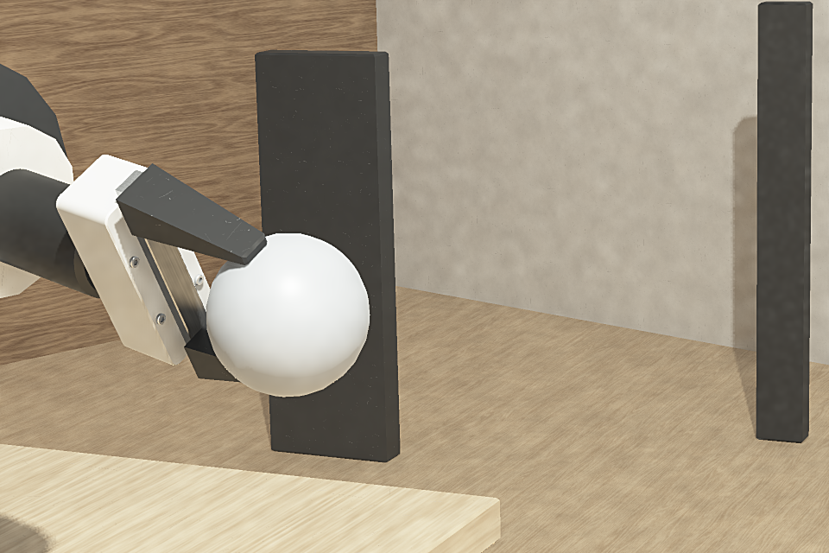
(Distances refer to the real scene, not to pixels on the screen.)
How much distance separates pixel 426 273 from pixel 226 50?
0.749m

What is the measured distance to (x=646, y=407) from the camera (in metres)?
4.003

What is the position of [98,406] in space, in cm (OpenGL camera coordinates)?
(-61.6, -25.3, -412.2)

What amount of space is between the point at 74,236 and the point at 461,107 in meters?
4.075

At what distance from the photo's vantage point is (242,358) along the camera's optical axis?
2.761 feet

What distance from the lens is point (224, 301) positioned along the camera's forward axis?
2.766ft

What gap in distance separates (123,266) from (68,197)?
3.7 centimetres

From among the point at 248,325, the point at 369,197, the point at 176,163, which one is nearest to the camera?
the point at 248,325

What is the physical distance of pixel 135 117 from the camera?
15.260 ft

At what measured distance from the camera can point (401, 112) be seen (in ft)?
16.718

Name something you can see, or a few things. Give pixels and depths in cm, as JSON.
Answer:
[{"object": "ball", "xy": [288, 316], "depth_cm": 83.2}]

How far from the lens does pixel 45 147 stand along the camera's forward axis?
972mm

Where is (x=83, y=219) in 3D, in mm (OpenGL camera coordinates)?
(-138, 23, -880)

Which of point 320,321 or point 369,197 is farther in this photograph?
point 369,197

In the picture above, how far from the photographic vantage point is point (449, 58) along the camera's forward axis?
4949 millimetres

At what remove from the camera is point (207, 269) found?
484.4 cm

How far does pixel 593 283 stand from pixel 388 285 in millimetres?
1175
